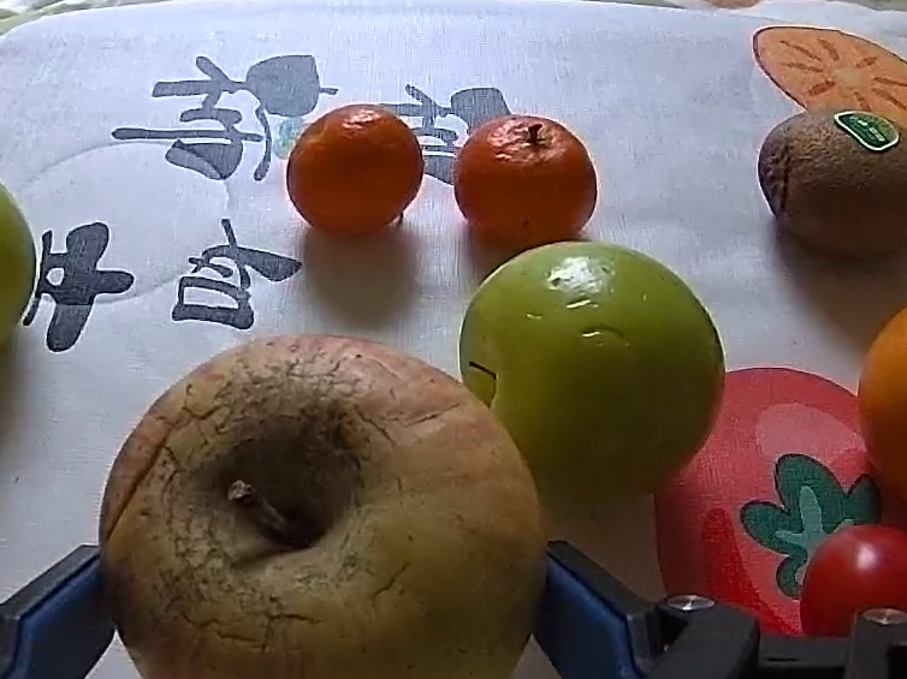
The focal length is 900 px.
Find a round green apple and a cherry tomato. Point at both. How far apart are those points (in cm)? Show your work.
Round green apple: at (588, 347), depth ≈ 16.1 cm
Cherry tomato: at (863, 565), depth ≈ 15.2 cm
Offset across the image ≈ 7.3 cm
Depth offset = 16.1 - 15.2 = 0.9 cm
Distance = sqrt(offset across the image^2 + depth offset^2) = sqrt(7.3^2 + 0.9^2) = 7.4 cm
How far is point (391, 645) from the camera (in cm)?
11.4
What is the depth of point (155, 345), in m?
0.226
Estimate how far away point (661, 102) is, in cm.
28.6
